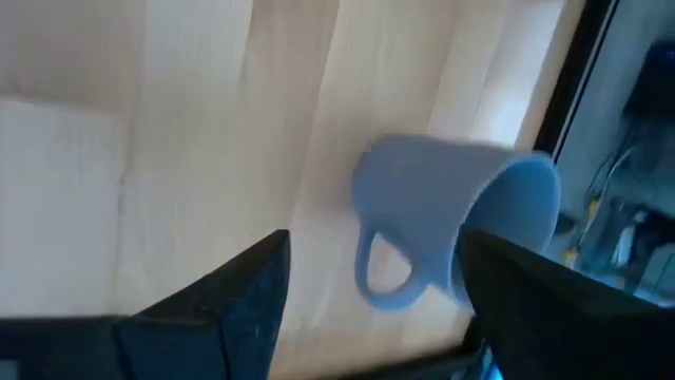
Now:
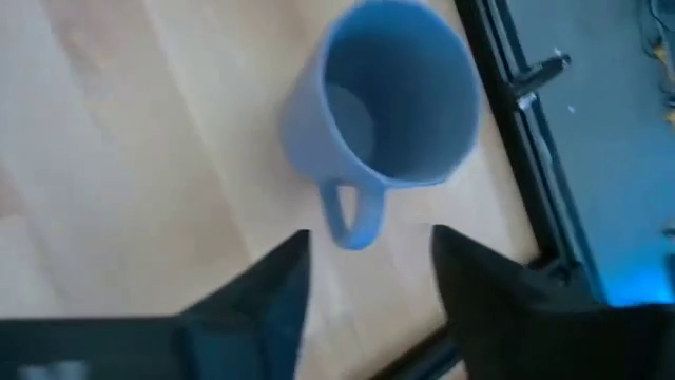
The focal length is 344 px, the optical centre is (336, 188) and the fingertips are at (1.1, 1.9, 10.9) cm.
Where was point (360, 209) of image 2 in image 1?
[403, 285]
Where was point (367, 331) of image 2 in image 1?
[325, 347]
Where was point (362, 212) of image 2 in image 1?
[403, 288]
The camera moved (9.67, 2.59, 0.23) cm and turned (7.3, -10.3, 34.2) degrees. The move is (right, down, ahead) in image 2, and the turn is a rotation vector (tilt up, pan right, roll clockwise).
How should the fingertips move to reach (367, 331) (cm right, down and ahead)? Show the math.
Same point in image 1: (325, 347)
Lens distortion: small
Without the rotation = (325, 347) rotated by (-7.3, 10.3, -34.2) degrees = (500, 365)
Disparity in x = 500 - 367 = 133 px
Pixels from centre = 500 - 336 = 164 px
Depth = (focal length × move right - pixels from centre × move ahead) / disparity = (344 × 9.67 - 164 × 0.23) / 133 = (3326.48 - 37.72) / 133 = 3288.76 / 133 = 24.7 cm
Right of the camera = (x - centre x) × depth / focal length = (367 - 336) × 24.7 / 344 = 2.2 cm
Down from the camera = (y - centre y) × depth / focal length = (331 - 188) × 24.7 / 344 = 10.3 cm
From the fingertips = (right, down, depth) - fingertips = (2.2, 10.3, 24.7) - (1.1, 1.9, 10.9) = (1.1, 8.4, 13.8) cm
Would closing now pinch that exact spot? no
